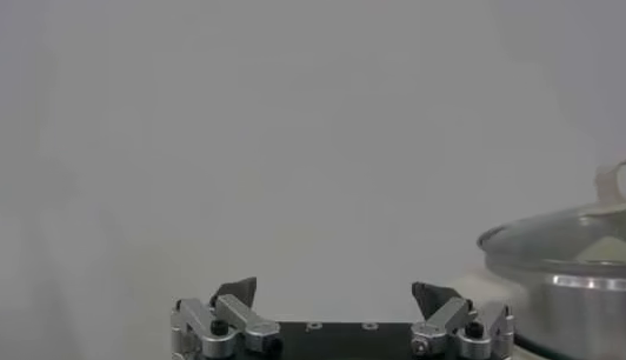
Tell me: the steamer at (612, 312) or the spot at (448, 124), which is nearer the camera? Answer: the steamer at (612, 312)
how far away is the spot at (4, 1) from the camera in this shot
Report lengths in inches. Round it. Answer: 26in
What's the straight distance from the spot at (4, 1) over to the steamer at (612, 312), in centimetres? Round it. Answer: 90cm
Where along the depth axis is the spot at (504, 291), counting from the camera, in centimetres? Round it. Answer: 30cm
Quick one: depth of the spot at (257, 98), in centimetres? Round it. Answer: 63cm
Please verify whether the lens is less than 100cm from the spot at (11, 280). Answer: yes
